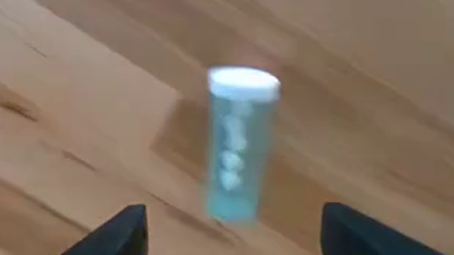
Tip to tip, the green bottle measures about 76 mm.
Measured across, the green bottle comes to 28 mm.
